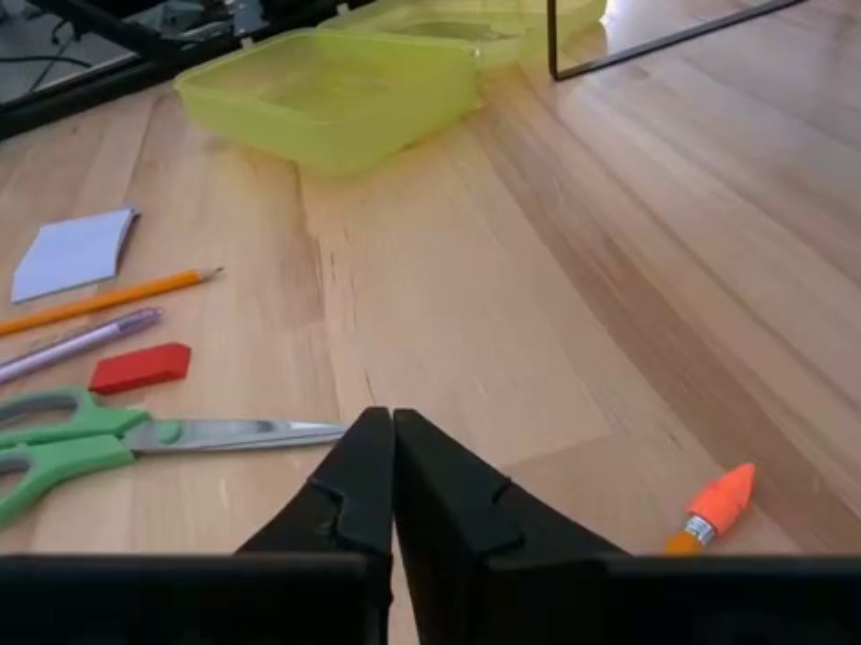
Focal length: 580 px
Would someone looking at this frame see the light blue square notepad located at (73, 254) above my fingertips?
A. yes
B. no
A.
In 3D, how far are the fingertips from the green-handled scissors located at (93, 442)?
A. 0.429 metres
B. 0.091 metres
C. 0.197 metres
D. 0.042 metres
C.
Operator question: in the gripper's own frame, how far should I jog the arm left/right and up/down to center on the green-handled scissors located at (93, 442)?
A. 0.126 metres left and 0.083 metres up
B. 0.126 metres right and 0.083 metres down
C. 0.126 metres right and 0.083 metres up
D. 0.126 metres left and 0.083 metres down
D.
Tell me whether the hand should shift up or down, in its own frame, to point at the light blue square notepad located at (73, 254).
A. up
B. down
B.
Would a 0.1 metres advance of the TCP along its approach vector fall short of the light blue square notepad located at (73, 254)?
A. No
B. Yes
B.
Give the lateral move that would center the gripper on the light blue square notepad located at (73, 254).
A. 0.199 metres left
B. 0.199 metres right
A.
